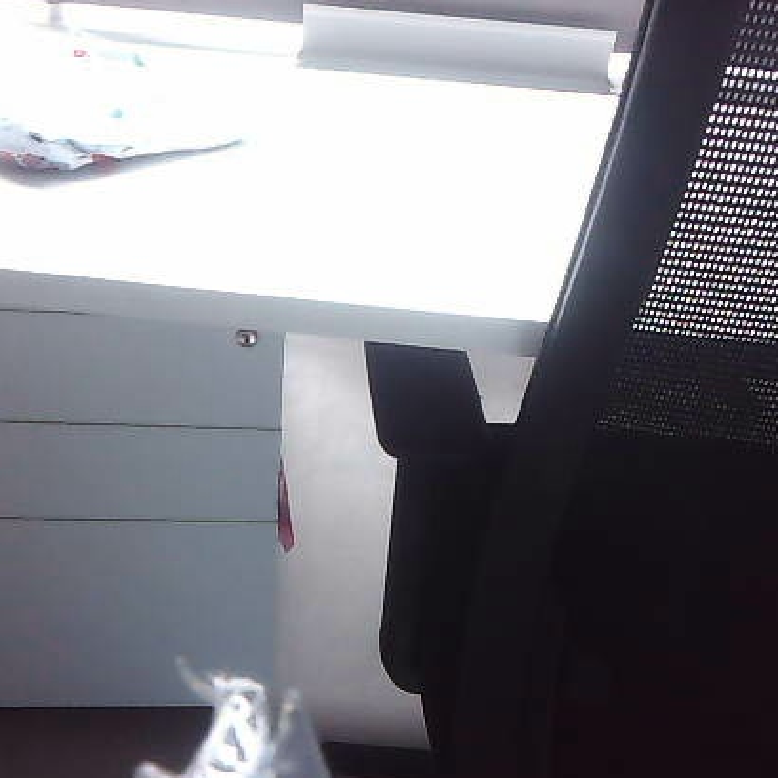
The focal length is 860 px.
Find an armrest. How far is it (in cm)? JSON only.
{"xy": [424, 391], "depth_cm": 63.5}
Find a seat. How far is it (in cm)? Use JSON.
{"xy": [662, 620], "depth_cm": 55.1}
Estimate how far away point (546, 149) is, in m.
0.800
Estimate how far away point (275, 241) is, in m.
0.570
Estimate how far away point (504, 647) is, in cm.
56.1
